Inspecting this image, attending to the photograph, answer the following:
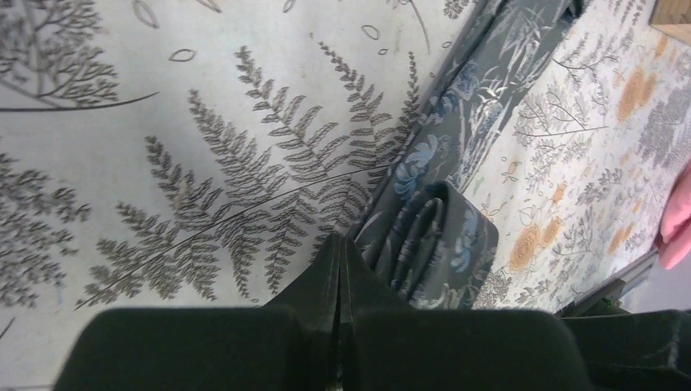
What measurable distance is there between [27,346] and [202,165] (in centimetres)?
6.9

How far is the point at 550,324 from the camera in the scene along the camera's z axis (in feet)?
0.11

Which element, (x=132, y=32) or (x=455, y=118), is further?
(x=455, y=118)

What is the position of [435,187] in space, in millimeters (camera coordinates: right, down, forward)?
(37, -5, 148)

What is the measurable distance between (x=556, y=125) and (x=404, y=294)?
0.19 m

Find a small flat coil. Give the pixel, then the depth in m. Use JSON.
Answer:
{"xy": [436, 244], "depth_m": 0.133}

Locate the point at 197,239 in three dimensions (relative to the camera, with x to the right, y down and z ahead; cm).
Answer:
(-5.0, 1.4, 11.6)

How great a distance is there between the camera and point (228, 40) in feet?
0.34

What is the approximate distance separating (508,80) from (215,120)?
13.9 cm

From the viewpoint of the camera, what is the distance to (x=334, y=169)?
5.53 inches

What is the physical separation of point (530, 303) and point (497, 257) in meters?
0.11

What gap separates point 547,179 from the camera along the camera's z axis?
0.26 metres

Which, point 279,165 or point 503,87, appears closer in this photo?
point 279,165

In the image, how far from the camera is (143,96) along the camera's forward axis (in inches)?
3.70

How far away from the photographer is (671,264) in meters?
0.59

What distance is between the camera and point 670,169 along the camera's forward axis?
0.49m

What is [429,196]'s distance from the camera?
5.83 inches

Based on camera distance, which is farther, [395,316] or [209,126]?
[209,126]
